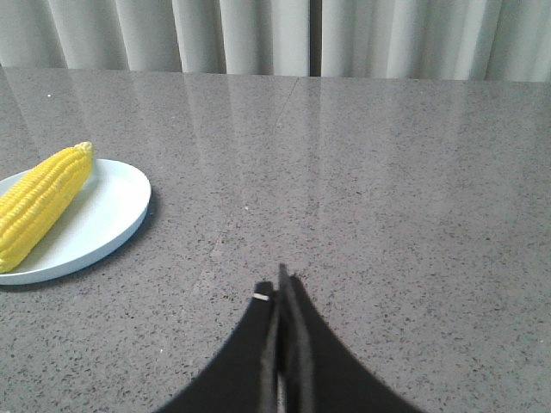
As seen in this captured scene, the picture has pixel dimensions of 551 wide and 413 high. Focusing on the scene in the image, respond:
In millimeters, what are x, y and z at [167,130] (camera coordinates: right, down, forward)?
(-147, -92, 591)

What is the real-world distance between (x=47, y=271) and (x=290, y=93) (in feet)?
1.521

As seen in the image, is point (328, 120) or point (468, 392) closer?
point (468, 392)

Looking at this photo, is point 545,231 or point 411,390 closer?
point 411,390

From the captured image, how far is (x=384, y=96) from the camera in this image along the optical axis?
0.660m

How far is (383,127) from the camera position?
56.8cm

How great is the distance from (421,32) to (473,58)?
94 millimetres

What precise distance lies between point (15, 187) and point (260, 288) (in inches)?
14.25

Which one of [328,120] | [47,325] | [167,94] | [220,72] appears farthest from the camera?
[220,72]

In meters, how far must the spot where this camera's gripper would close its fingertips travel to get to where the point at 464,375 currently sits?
0.209

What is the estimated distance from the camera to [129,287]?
0.344 meters

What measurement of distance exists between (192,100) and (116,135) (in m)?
0.147

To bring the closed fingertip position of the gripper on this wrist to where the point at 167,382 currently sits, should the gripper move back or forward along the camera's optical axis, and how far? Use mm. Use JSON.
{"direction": "forward", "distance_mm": 157}

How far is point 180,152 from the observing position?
0.533 m

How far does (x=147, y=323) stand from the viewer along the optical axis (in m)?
0.313

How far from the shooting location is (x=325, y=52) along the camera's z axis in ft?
2.412

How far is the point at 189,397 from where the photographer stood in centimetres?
6.5

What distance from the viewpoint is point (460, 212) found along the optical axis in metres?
0.407

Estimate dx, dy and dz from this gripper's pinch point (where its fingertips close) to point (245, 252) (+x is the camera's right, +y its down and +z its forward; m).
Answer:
(-0.027, 0.017, 0.256)

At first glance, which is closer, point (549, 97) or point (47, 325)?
point (47, 325)

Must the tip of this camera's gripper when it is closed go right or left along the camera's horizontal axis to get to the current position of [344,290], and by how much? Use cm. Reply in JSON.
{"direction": "right", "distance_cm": 5.3}

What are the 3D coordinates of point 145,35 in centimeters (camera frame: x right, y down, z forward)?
(-23.6, -29.7, 78.7)

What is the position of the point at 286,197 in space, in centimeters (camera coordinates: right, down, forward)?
(1.4, 0.1, 44.2)

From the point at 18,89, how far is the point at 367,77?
2.021 feet

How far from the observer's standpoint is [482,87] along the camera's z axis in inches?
26.48

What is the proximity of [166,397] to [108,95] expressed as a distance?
0.569 m

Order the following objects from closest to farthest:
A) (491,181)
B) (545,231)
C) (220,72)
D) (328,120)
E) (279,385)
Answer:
(279,385) → (545,231) → (491,181) → (328,120) → (220,72)
